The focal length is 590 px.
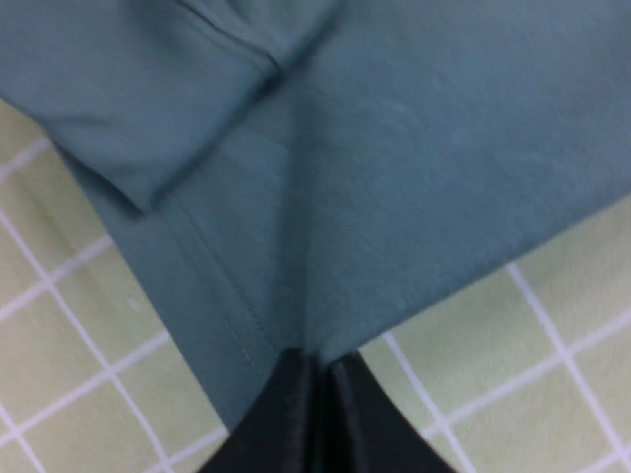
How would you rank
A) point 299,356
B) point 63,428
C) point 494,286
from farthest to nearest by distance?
1. point 63,428
2. point 494,286
3. point 299,356

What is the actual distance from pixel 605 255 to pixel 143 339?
160 millimetres

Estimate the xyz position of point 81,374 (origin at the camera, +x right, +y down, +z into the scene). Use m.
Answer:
(-0.086, 0.051, 0.218)

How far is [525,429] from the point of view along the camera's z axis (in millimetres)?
205

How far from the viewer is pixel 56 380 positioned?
8.64 inches

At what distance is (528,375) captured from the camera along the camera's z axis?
202 millimetres

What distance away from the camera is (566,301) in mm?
198

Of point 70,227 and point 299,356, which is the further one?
point 70,227

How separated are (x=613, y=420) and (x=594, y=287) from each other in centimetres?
4.7

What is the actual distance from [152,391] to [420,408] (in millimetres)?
97

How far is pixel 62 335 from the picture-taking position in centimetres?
21.6

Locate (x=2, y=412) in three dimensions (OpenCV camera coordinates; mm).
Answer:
(-119, 67, 224)

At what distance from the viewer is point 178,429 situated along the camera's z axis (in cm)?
21.8

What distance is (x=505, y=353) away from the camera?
202 mm

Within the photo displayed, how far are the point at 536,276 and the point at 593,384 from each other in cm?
4.2

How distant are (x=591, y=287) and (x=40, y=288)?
0.191 m

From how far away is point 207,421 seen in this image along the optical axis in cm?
21.6

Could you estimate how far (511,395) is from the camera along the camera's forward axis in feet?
0.669

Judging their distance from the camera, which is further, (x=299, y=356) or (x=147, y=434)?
(x=147, y=434)

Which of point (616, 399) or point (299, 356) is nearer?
point (299, 356)

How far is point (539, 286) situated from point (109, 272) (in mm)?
148

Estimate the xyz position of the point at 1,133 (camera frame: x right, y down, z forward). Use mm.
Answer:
(-109, -36, 206)

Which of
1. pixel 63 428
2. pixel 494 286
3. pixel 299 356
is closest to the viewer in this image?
pixel 299 356
